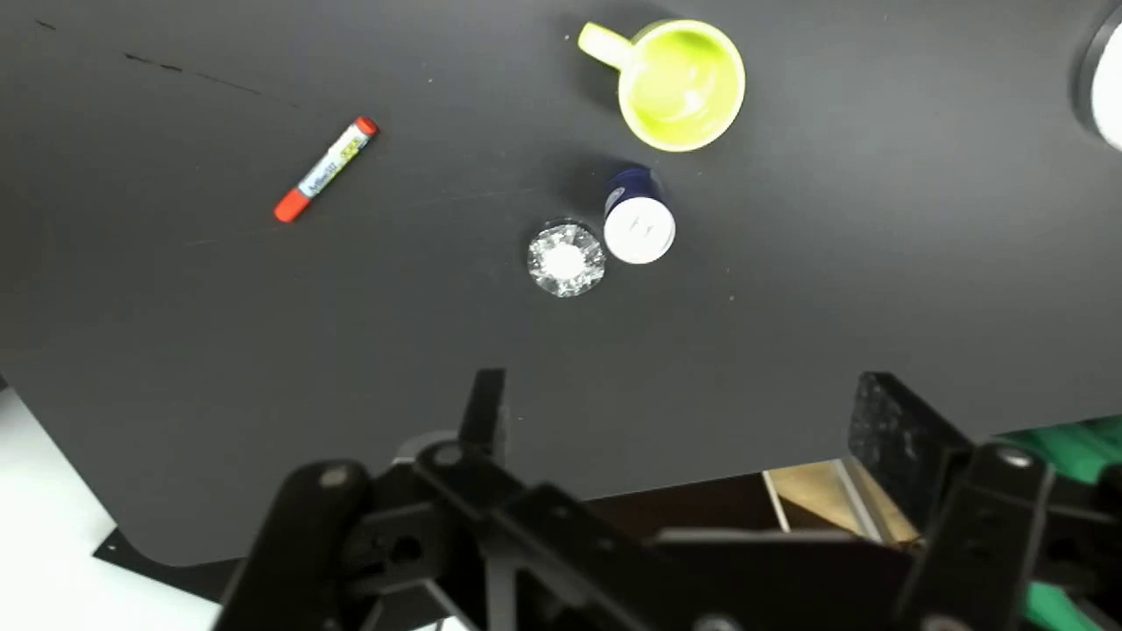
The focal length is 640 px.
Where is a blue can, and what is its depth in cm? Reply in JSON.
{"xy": [641, 229], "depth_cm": 48.4}
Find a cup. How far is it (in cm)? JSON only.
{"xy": [679, 64], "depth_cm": 50.8}
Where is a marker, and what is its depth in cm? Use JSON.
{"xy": [360, 132], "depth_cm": 55.1}
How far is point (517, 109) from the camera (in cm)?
55.1
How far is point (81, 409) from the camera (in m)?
0.732
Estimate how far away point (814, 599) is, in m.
0.084
